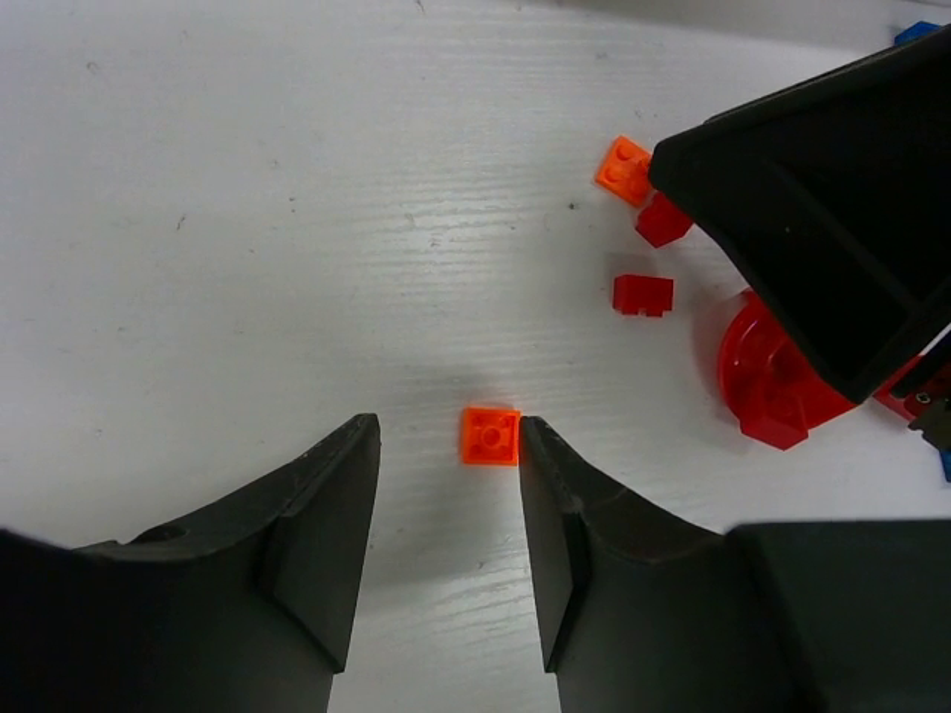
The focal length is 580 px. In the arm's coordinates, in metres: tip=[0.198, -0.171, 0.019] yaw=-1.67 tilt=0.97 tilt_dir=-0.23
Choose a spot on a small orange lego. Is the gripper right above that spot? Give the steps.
Small orange lego: pixel (491, 430)
Where the gripper would land: (446, 425)
Gap right in the picture ≈ 0.013 m
Gap up in the picture ≈ -0.002 m
Picture right, in the arm's axes = (cos(yaw), sin(yaw)) = (cos(-1.67), sin(-1.67)) = (-0.099, -0.995)
Picture up, in the arm's axes = (-sin(yaw), cos(yaw)) = (0.995, -0.099)
Move = gap right * picture right + gap up * picture up = 0.013 * (-0.099, -0.995) + (-0.002) * (0.995, -0.099) = (-0.003, -0.013) m
Goal = tip + move = (0.198, -0.171) + (-0.003, -0.013) = (0.195, -0.184) m
Distance to move = sqrt((-0.003)^2 + (-0.013)^2) = 0.013 m
Lined up (within 0.02 m)? 0.013 < 0.02, so yes
